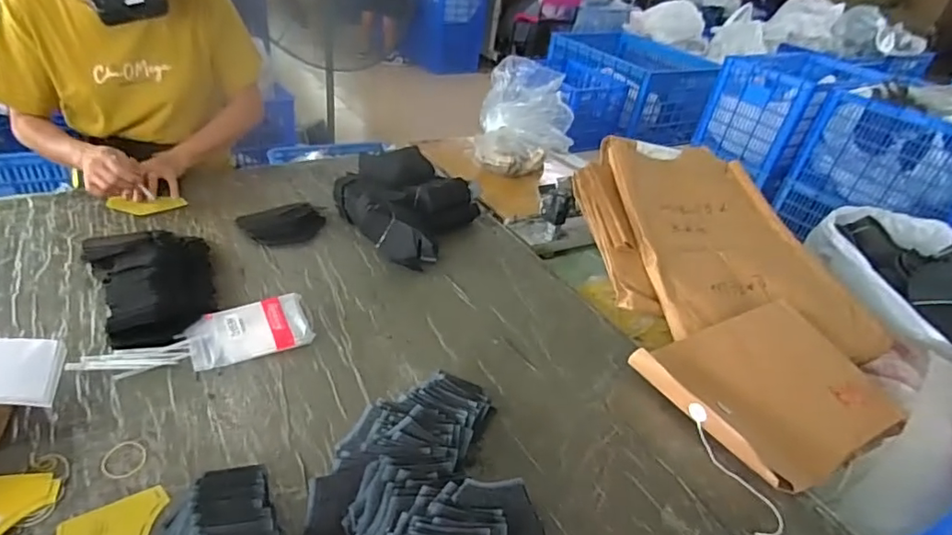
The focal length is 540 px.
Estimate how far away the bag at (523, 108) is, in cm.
128.8
